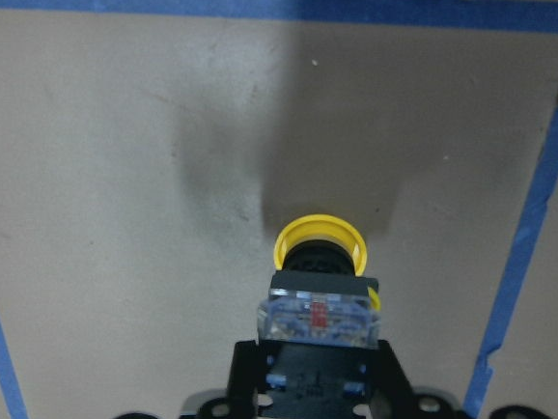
Of the surface at (300,4) and the surface at (519,161), which sits deeper in the scene? Tell me briefly.
Answer:
Looks like the surface at (519,161).
does the camera sit more than 40 centimeters from the surface at (37,126)
Answer yes or no.
Answer:
no
Depth reading at the button @ (318,263)? Tell me briefly.
Answer:
I'd estimate 16.2 centimeters.
Depth to the surface at (80,79), please. Tell me briefly.
Answer:
Estimated at 16.3 centimeters.
What is the distance between the camera and the surface at (129,25)? Tell me briefly.
Answer:
The depth is 15.4 centimeters.
What's the camera depth reading for the surface at (6,52)? Tell me briefly.
Answer:
Maybe 15.9 centimeters.
How much is the distance from the button @ (318,263) to the surface at (6,52)? Tell me briefly.
Answer:
roughly 13.5 centimeters
I'd like the distance from the camera to the surface at (336,110). Tell me briefly.
Answer:
The surface at (336,110) sits about 16.7 centimeters away.
